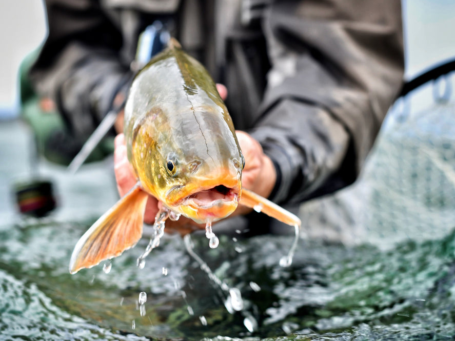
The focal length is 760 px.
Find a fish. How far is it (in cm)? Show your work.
Pixel: (174, 157)
Endpoints: (91, 267), (207, 72)
Span in pixels = sqrt((207 - 91)**2 + (267 - 72)**2) = 227 px
Physical span ~ 17.5 cm
Distance from the camera = focal length * physical span / span in pixels = 760 * 17.5 / 227 = 58.6 cm
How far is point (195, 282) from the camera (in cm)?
80.1
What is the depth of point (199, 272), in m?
0.825
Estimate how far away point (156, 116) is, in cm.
59.0
